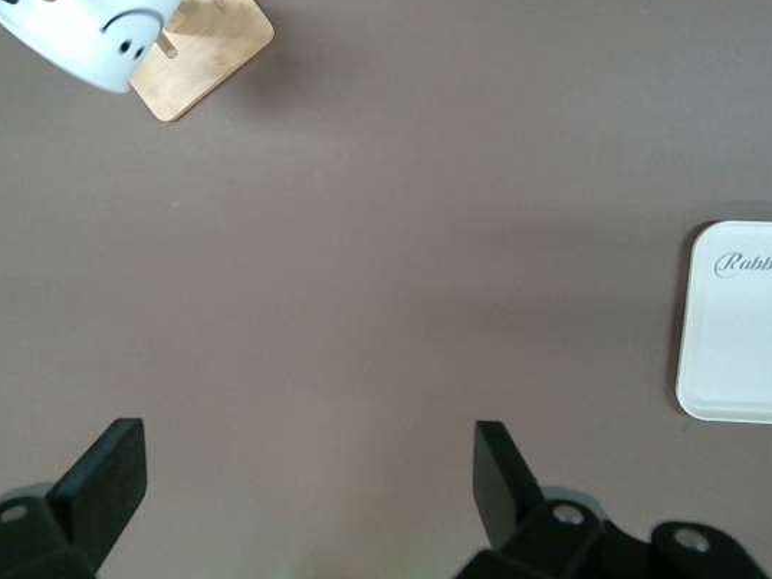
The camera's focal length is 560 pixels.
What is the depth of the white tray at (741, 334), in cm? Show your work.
Real size ≈ 22.0 cm
Opposite edges: (738, 221), (738, 420)
Apparent size = 420 - 221 = 199 px
Distance = focal length * real size / apparent size = 560 * 22.0 / 199 = 61.9 cm
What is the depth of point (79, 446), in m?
0.686
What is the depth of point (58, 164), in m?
0.636
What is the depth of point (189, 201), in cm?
63.0
